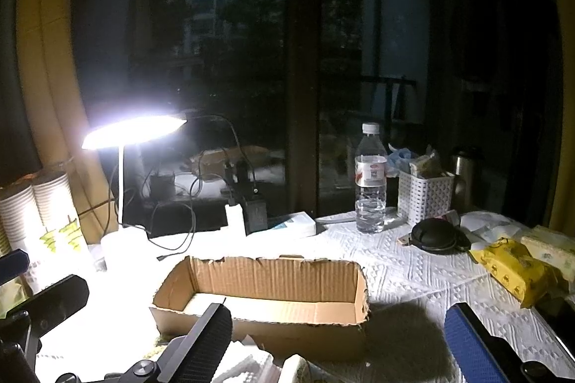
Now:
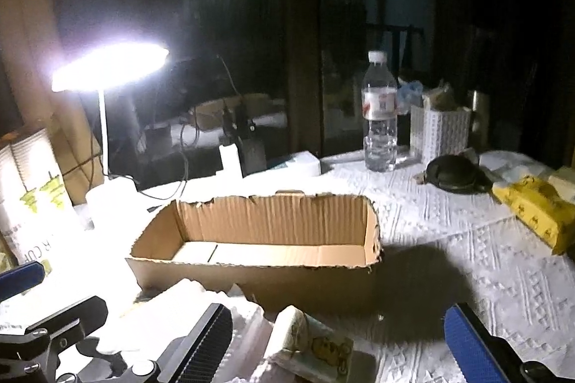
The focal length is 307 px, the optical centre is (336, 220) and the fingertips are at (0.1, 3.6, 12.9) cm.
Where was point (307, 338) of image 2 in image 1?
[310, 380]
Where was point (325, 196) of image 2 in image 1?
[322, 261]
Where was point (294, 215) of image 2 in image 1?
[295, 276]
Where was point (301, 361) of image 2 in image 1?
out of view
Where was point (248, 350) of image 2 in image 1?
out of view
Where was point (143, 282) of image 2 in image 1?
[162, 328]
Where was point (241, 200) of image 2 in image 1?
[249, 261]
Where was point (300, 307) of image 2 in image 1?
[303, 356]
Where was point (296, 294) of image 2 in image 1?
[299, 346]
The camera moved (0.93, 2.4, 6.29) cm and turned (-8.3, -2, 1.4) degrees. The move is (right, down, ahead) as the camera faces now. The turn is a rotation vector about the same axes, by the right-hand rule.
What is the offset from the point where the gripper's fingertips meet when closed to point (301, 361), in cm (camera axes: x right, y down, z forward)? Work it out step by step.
Match in image 1: out of view, so can't triangulate
Depth: about 20.4 cm
Right of the camera: about -2.6 cm
Down from the camera: about 10.2 cm
From the fingertips = (right, down, depth) - fingertips = (-2.6, 10.2, 20.4) - (0.1, 3.6, 12.9) = (-2.7, 6.6, 7.5) cm
Between the fingers? no
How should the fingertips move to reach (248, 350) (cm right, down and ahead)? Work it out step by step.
Match in image 1: out of view, so can't triangulate
Depth: about 20.6 cm
Right of the camera: about -6.6 cm
Down from the camera: about 9.7 cm
From the fingertips = (right, down, depth) - fingertips = (-6.6, 9.7, 20.6) - (0.1, 3.6, 12.9) = (-6.7, 6.1, 7.7) cm
Between the fingers? no
